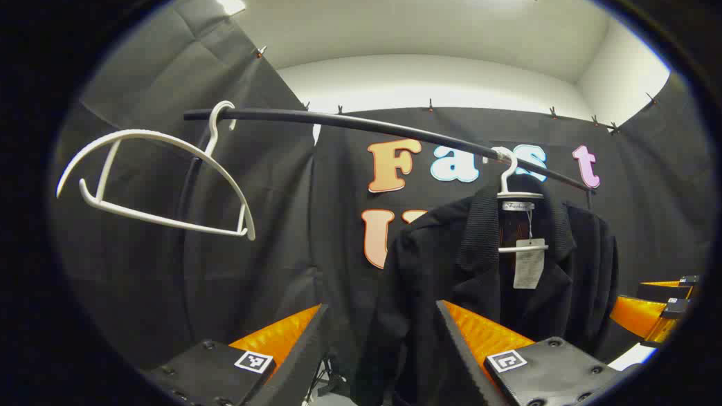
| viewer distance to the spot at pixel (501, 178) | 305 millimetres |
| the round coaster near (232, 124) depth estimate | No round coaster visible |
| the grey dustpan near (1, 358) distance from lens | Can't see any grey dustpan |
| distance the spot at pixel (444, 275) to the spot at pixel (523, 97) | 2210 millimetres |
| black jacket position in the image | (453, 279) |
